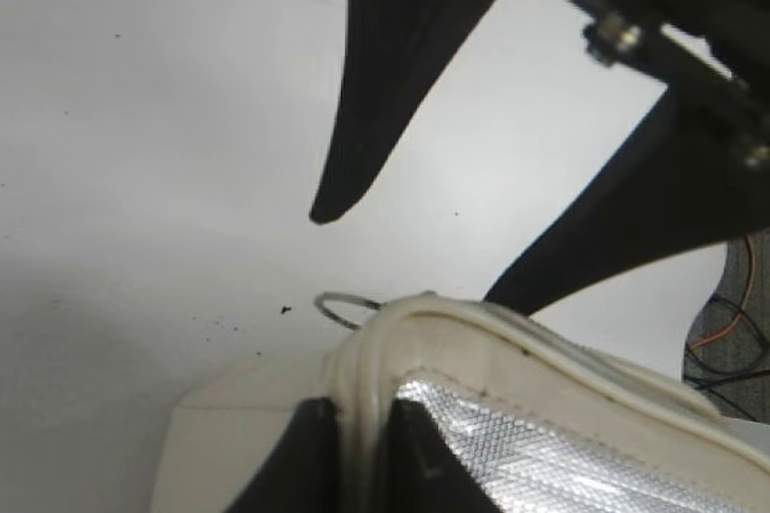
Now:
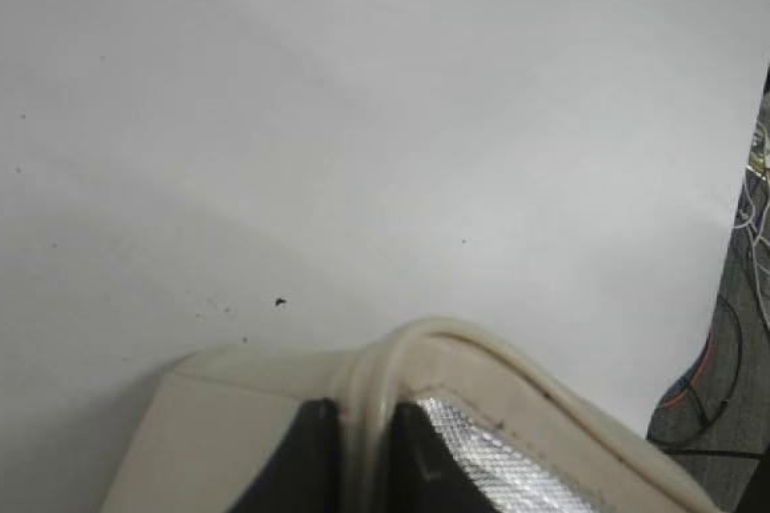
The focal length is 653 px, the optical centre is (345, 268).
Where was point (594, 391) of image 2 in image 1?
[622, 333]
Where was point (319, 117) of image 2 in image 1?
[287, 123]
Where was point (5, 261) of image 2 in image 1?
[12, 326]
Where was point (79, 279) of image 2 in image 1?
[85, 328]
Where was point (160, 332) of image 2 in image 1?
[174, 363]
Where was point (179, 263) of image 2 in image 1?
[178, 293]
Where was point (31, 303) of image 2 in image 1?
[44, 360]
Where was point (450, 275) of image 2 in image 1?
[450, 248]
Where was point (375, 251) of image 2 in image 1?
[369, 241]
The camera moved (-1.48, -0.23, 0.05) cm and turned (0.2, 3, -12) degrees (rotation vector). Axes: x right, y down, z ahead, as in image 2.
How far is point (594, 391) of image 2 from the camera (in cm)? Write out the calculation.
Match in image 1: (622, 333)
Lens distortion: small
With the camera's turn undone = (622, 333) rotated by (-0.2, -3, 12) degrees = (564, 386)
Parallax in x = 564 - 594 = -30 px
Pixels from centre = 564 - 345 = 219 px
Depth = (focal length * move right - pixels from centre * move ahead) / parallax = (653 * (-1.48) - 219 * 0.05) / (-30) = (-966.44 - 10.95) / (-30) = -977.39 / (-30) = 32.6 cm
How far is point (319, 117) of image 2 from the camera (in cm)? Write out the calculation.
Match in image 1: (287, 123)
Lens distortion: small
With the camera's turn undone = (287, 123) rotated by (-0.2, -3, 12) degrees = (284, 112)
Parallax in x = 284 - 319 = -35 px
Pixels from centre = 284 - 345 = -61 px
Depth = (focal length * move right - pixels from centre * move ahead) / parallax = (653 * (-1.48) - (-61) * 0.05) / (-35) = (-966.44 - (-3.05)) / (-35) = -963.39 / (-35) = 27.5 cm
